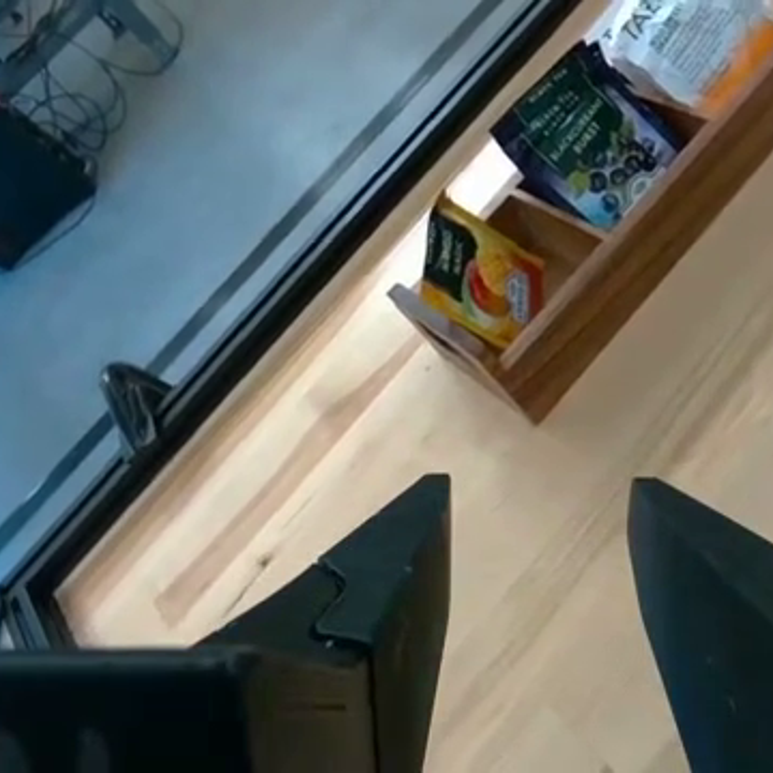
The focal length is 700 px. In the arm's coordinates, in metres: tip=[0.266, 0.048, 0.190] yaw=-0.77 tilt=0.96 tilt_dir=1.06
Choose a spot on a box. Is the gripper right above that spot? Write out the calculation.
Box: pixel (655, 237)
Spot straight below the gripper: (692, 696)
Error right in the image ≈ 0.017 m, after correcting for the viewing angle (in raw pixels, the point is left of the landing spot)
Error up in the image ≈ 0.195 m
Image right, in the arm's axes = (cos(yaw), sin(yaw)) = (cos(-0.77), sin(-0.77)) = (0.718, -0.696)
Image up, in the arm's axes = (-sin(yaw), cos(yaw)) = (0.696, 0.718)
Move = error right × image right + error up × image up = 0.017 × (0.718, -0.696) + 0.195 × (0.696, 0.718) = (0.148, 0.128) m
New position = tip + move = (0.266, 0.048) + (0.148, 0.128) = (0.414, 0.176) m
Length of the move = √(0.148² + 0.128²) = 0.196 m
Lined up (within 0.02 m)? 0.196 ≥ 0.02, so no
